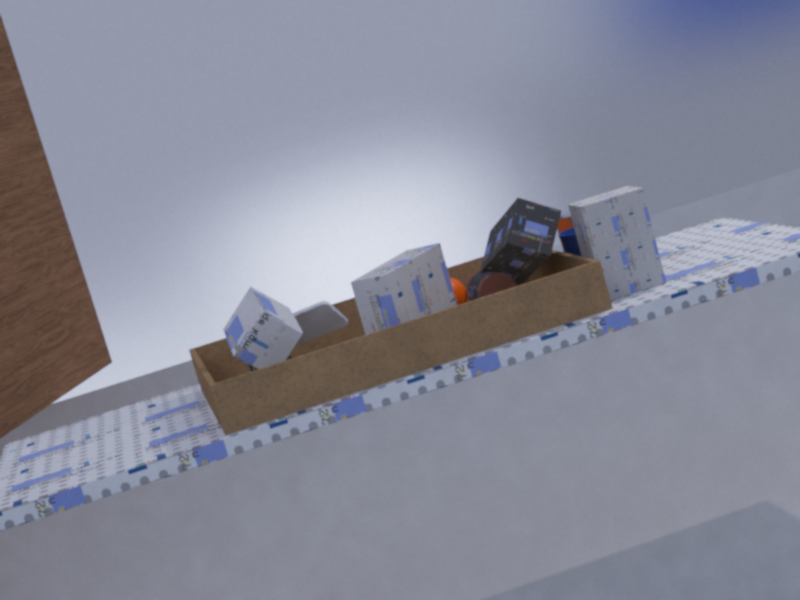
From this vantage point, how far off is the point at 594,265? Approx. 2.3 m
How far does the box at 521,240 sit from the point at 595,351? Approx. 2.5 m
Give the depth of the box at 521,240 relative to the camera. Approx. 2.4 m
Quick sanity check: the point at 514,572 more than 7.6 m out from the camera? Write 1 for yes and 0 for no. 0
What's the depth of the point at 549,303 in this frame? Approx. 2.3 m
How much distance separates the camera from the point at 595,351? Approx. 4.8 m
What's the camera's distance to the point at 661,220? Approx. 7.0 m
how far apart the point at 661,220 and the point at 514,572 Approx. 4.1 m
